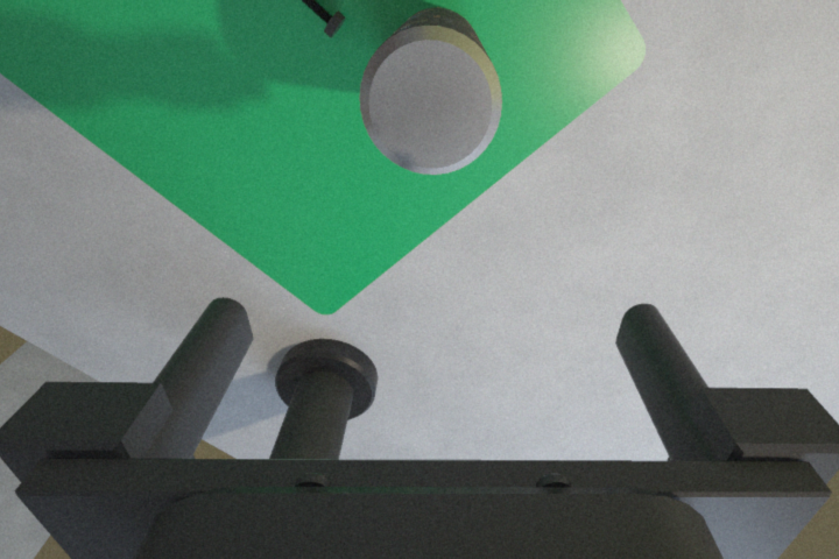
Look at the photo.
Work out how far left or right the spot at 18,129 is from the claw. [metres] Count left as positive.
0.280
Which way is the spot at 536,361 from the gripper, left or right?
right
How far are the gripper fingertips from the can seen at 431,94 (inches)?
3.6
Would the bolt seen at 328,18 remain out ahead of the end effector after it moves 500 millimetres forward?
no
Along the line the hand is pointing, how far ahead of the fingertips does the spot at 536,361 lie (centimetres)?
21.8
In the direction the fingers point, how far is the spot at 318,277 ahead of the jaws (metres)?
0.220
